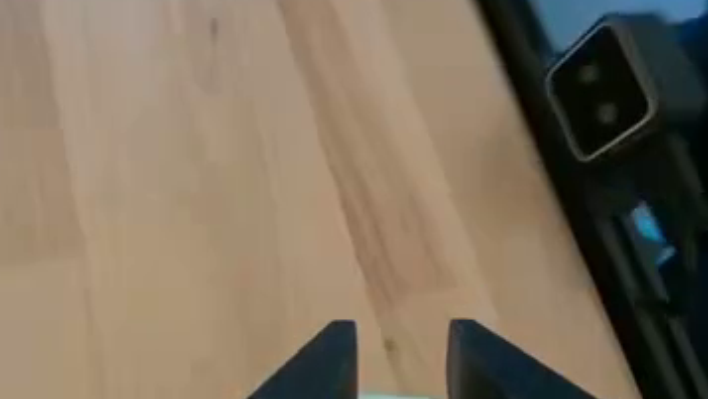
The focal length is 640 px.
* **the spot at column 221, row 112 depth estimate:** 250 mm
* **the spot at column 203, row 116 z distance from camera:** 248 mm
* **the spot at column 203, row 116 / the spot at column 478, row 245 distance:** 118 mm
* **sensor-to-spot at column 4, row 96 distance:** 231 mm
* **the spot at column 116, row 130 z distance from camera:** 236 mm
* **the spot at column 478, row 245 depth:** 253 mm
